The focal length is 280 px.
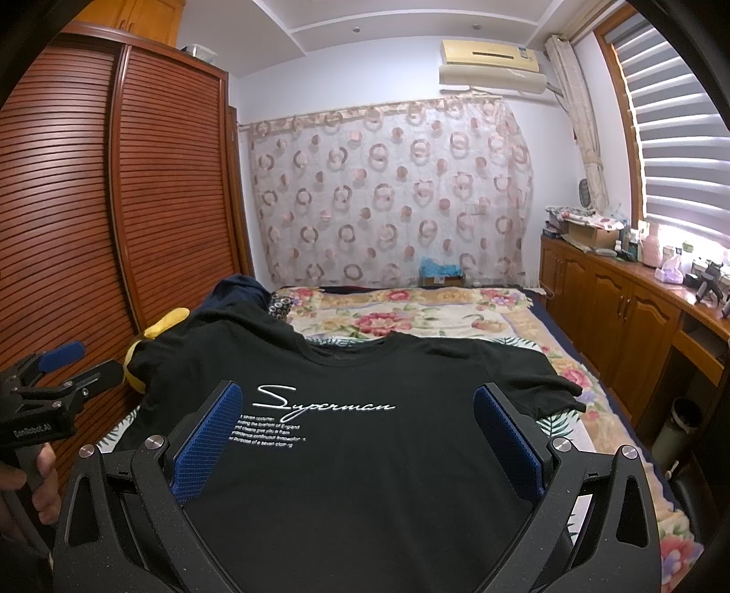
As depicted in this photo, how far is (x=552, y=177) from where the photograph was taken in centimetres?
172.0

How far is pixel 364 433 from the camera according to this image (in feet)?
1.031

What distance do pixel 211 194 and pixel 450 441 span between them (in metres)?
1.401

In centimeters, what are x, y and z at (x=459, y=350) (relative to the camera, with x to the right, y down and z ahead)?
(17.5, 8.1, 45.6)

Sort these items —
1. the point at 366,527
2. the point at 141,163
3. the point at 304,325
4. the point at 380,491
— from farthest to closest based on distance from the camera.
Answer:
1. the point at 304,325
2. the point at 141,163
3. the point at 380,491
4. the point at 366,527

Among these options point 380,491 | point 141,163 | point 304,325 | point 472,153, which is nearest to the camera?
point 380,491

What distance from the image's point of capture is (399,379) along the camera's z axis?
0.411 m

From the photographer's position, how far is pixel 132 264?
0.754 metres

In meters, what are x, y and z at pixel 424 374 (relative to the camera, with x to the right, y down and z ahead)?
(0.104, 0.110, 0.415)

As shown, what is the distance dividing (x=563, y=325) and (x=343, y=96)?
8.031ft

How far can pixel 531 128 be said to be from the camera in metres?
1.608

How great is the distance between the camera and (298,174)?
2.111 meters

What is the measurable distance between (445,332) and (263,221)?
1882 millimetres

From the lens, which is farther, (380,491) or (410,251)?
(410,251)

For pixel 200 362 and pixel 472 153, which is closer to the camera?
pixel 200 362

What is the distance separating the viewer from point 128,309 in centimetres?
75.6

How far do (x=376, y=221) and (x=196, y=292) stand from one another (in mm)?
1479

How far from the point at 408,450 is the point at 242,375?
277mm

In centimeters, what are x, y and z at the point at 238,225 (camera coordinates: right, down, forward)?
(-65.5, -42.9, 141.5)

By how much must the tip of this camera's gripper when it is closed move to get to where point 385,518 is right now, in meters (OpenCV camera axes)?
(0.024, 0.159, 0.068)

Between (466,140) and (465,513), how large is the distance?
2266 mm

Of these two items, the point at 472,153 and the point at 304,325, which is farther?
the point at 472,153

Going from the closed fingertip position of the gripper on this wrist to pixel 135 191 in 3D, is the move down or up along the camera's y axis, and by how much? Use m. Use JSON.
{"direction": "up", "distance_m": 0.442}

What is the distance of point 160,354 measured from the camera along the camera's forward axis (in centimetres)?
37.1

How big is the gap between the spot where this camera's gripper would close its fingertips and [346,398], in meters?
0.272

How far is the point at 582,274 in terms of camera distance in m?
1.331

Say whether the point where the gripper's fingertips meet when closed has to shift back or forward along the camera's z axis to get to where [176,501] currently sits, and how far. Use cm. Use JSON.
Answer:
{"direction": "back", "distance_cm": 8.6}
